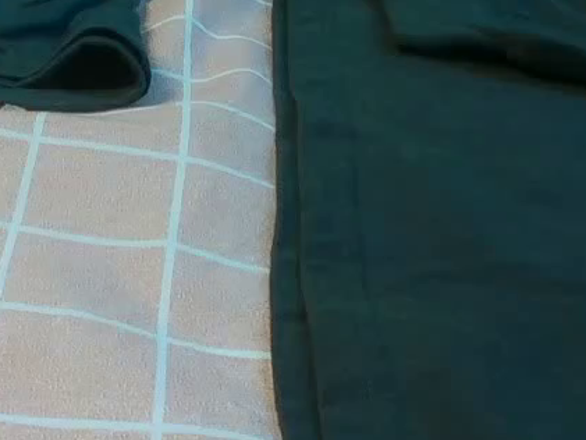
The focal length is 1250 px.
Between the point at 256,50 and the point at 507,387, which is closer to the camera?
the point at 507,387

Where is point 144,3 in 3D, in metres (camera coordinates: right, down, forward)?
(-0.062, -0.090, 0.518)

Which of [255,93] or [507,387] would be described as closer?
[507,387]

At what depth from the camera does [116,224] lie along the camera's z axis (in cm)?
38.7

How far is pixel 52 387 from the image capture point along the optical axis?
325mm

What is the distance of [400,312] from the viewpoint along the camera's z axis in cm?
37.6

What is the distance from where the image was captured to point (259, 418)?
0.330m

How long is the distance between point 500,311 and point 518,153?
10.1 cm

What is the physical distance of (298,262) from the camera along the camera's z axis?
1.273 feet

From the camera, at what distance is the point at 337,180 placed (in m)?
0.431

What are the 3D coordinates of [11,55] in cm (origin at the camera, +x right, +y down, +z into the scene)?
(-10.2, -6.0, 45.3)

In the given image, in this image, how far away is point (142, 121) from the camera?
1.428 ft

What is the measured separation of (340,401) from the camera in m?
0.338

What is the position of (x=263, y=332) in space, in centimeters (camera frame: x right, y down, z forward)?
(-0.8, 3.2, 35.9)

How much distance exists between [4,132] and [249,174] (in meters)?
0.083

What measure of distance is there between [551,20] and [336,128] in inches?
5.69

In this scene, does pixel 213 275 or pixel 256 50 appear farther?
pixel 256 50

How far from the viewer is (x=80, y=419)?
317mm

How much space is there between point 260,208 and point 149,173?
0.126ft

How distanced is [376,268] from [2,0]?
0.190 metres

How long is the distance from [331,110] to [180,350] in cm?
15.7
